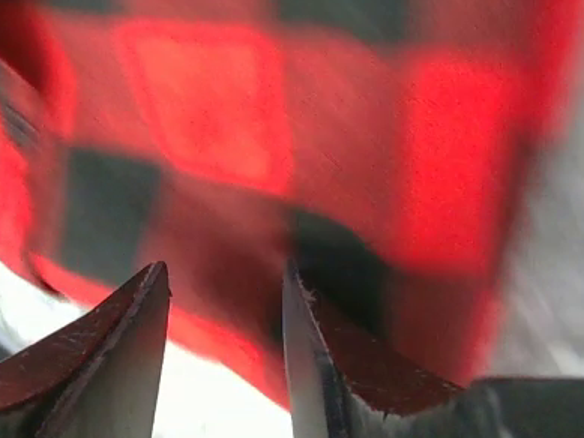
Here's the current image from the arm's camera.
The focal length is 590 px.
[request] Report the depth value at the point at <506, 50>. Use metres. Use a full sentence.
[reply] The point at <506, 50> sits 0.104 metres from the camera.
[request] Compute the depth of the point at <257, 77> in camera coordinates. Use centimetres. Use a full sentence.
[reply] The estimated depth of the point at <257, 77> from the camera is 13.1 centimetres.
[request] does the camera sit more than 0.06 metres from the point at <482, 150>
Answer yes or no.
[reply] Yes.
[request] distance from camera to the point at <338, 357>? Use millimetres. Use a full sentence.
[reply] The camera sees the point at <338, 357> at a depth of 88 millimetres.
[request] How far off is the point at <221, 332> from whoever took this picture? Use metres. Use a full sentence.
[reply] Seen from the camera, the point at <221, 332> lies at a depth of 0.185 metres.
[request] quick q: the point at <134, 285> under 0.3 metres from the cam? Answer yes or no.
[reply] Yes.
